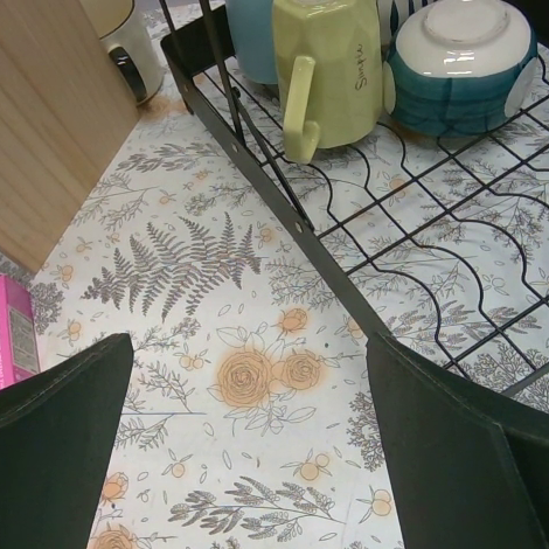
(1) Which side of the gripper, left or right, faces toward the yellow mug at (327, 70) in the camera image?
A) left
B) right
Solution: B
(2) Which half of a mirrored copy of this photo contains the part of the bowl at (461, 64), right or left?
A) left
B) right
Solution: A
